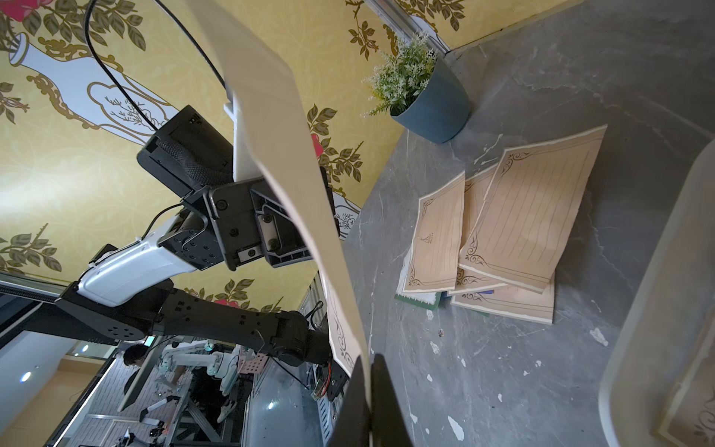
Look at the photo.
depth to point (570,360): 23.5 centimeters
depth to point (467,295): 35.0 centimeters
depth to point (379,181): 73.1 centimeters
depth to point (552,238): 27.2 centimeters
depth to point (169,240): 28.6 centimeters
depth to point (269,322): 49.1 centimeters
